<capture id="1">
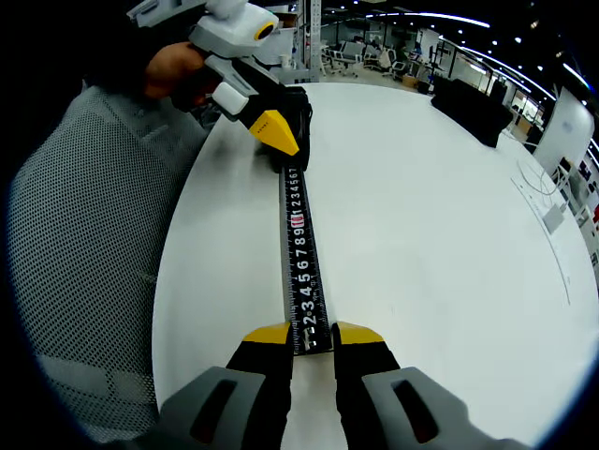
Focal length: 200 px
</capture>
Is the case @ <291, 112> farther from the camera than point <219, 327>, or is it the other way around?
case @ <291, 112>
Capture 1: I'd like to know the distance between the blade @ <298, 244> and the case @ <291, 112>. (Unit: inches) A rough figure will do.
5
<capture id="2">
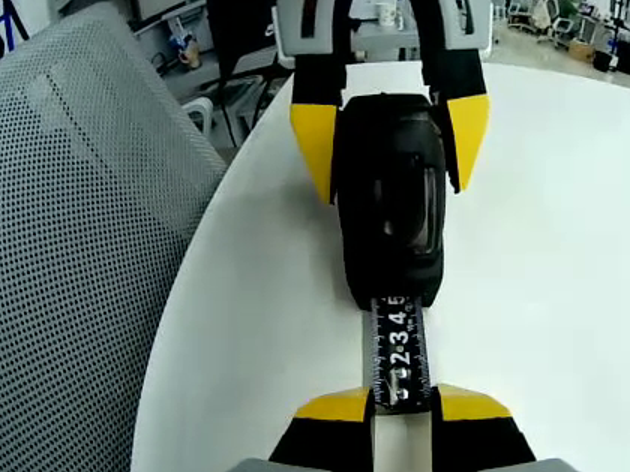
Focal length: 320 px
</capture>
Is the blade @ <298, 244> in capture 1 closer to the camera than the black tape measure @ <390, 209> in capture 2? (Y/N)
N
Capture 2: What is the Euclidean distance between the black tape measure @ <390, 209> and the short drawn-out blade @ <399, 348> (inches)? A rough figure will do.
2
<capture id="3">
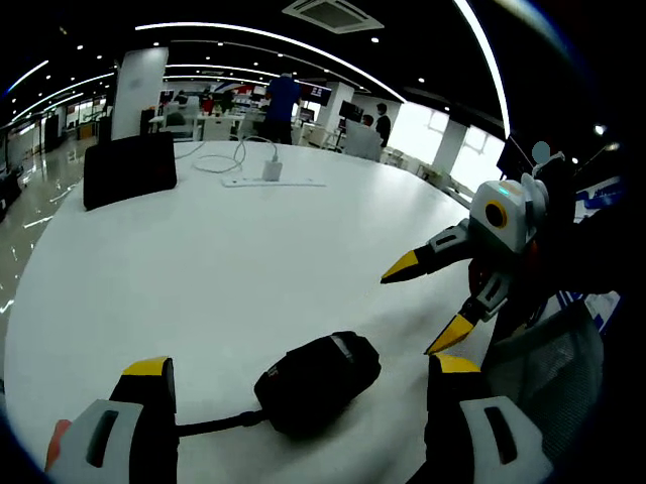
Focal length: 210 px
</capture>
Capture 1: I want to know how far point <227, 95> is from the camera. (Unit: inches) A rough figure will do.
5
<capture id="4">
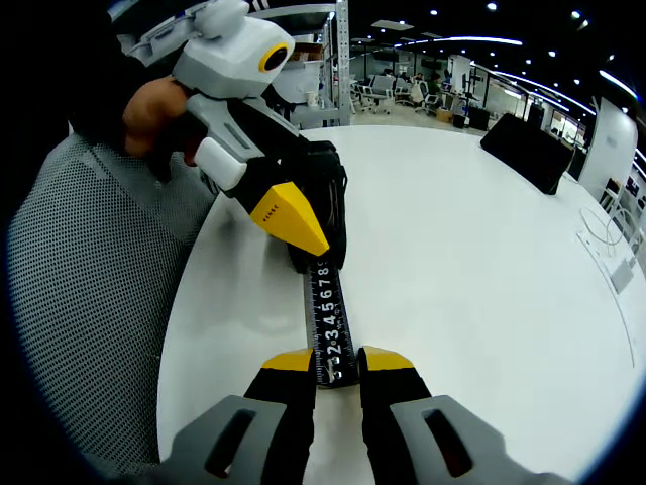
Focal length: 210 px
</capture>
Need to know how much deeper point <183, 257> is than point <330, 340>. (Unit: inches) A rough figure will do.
4
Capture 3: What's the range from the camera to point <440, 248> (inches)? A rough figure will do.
8
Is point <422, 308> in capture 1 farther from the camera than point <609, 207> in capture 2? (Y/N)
N
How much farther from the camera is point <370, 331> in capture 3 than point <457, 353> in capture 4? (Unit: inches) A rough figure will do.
5
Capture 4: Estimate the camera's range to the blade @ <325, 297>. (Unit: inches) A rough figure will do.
5
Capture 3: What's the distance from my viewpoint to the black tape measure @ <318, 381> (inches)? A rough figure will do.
4
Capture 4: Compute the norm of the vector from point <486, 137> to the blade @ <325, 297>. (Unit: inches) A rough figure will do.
22
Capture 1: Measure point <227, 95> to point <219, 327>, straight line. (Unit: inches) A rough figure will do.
8
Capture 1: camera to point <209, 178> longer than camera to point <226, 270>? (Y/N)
Y
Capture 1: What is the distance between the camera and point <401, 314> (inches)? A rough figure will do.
5
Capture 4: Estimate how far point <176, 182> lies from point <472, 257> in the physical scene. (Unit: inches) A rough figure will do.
14
